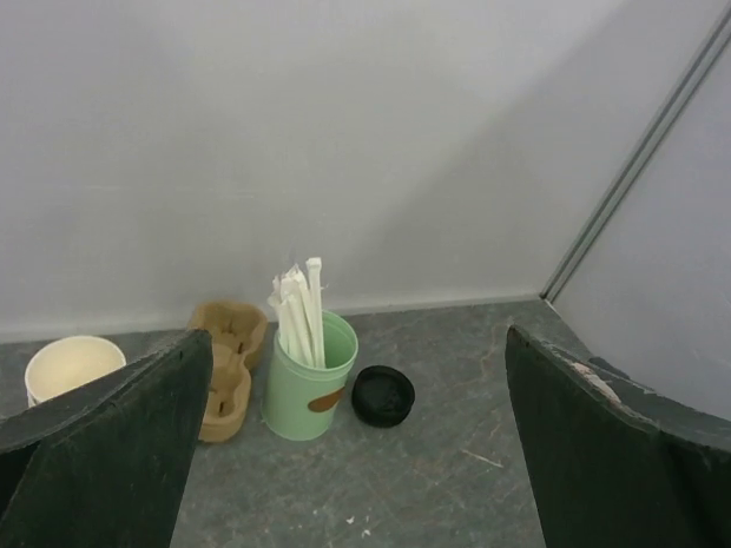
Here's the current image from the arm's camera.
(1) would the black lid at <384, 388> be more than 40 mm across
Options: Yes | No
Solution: Yes
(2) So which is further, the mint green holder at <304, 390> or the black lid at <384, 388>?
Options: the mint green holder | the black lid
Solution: the black lid
